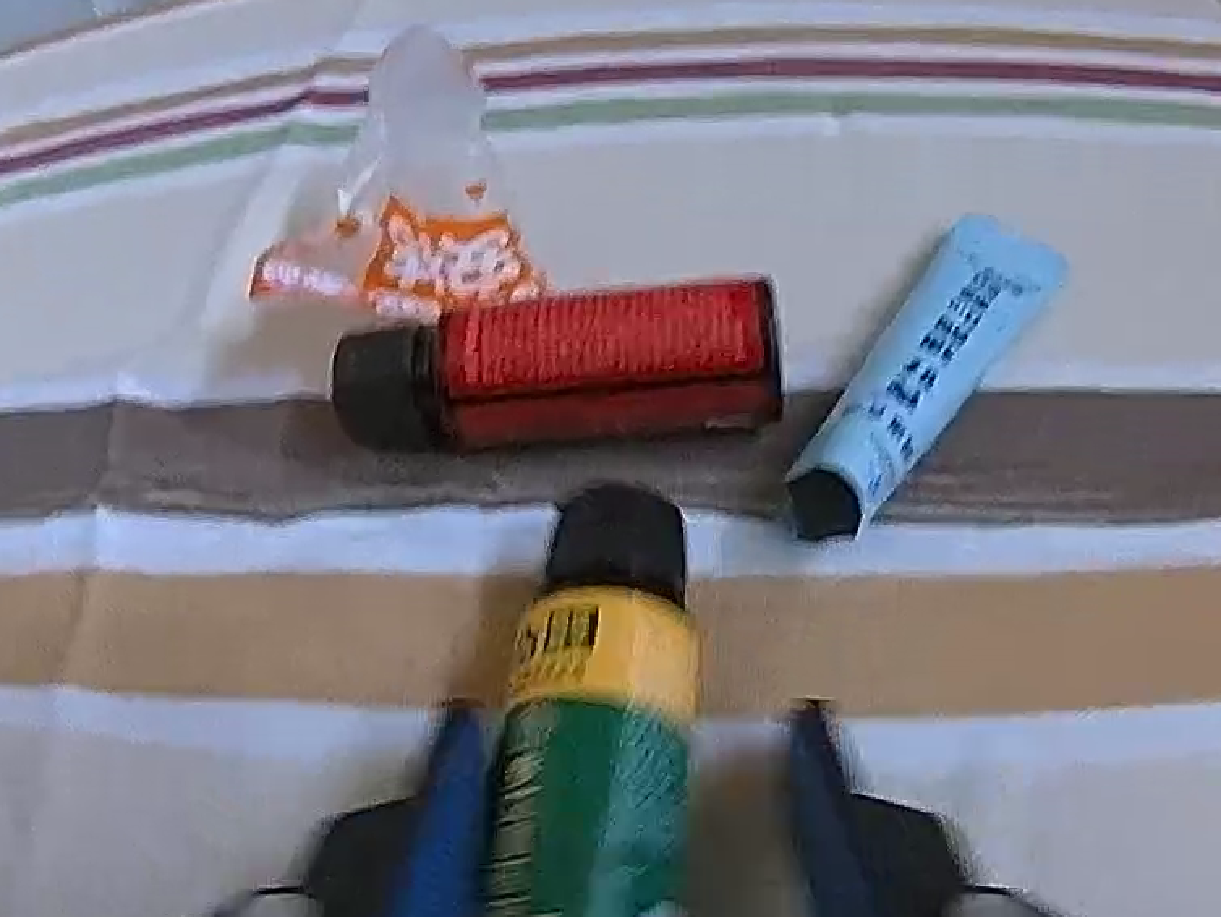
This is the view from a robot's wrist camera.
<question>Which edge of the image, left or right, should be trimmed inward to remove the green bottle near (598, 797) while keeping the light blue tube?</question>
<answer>Left</answer>
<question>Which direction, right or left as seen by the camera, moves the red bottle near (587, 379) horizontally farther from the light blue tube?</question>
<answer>Left</answer>
